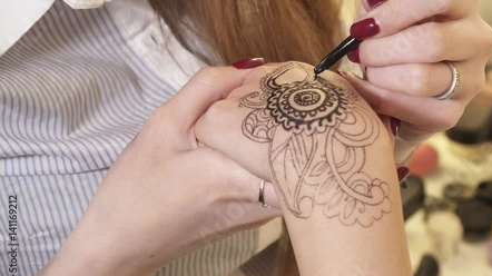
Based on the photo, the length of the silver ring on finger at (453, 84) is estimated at 0.020 m.
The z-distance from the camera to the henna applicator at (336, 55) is 0.593 m.
